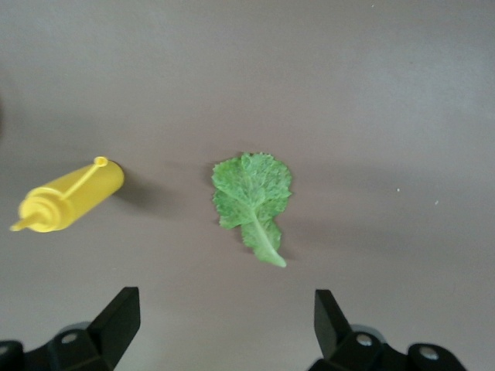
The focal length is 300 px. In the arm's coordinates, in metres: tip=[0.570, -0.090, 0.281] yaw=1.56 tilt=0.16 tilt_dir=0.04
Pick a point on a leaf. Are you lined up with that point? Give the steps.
Leaf: pixel (251, 183)
Where the gripper would land: (237, 177)
Gap right in the image ~ 0.019 m
Gap up in the image ~ -0.008 m
Image right, in the arm's axes = (cos(yaw), sin(yaw)) = (cos(1.56), sin(1.56)) = (0.011, 1.000)
Image up, in the arm's axes = (-sin(yaw), cos(yaw)) = (-1.000, 0.011)
Move = gap right * image right + gap up * image up = 0.019 * (0.011, 1.000) + (-0.008) * (-1.000, 0.011) = (0.008, 0.019) m
New position = tip + move = (0.570, -0.090) + (0.008, 0.019) = (0.578, -0.071) m
Distance to move = sqrt(0.008**2 + 0.019**2) = 0.021 m
Lined up (within 0.02 m)? 0.021 >= 0.02, so no
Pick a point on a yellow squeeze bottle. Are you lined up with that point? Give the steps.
Yellow squeeze bottle: pixel (54, 205)
Where the gripper would land: (237, 177)
Gap right in the image ~ -0.174 m
Gap up in the image ~ 0.010 m, ignoring height (the point only appears below the landing spot because of the viewpoint)
Image right, in the arm's axes = (cos(yaw), sin(yaw)) = (cos(1.56), sin(1.56)) = (0.011, 1.000)
Image up, in the arm's axes = (-sin(yaw), cos(yaw)) = (-1.000, 0.011)
Move = gap right * image right + gap up * image up = -0.174 * (0.011, 1.000) + 0.010 * (-1.000, 0.011) = (-0.012, -0.174) m
New position = tip + move = (0.570, -0.090) + (-0.012, -0.174) = (0.558, -0.264) m
Distance to move = sqrt((-0.012)**2 + (-0.174)**2) = 0.174 m
Lined up (within 0.02 m)? 0.174 >= 0.02, so no
